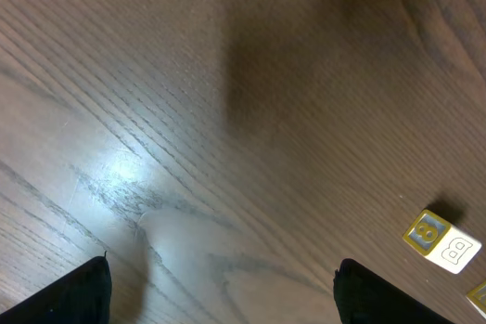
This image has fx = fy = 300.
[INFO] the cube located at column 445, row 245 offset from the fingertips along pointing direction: 94 mm
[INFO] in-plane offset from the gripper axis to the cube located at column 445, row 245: right 156 mm, down 69 mm
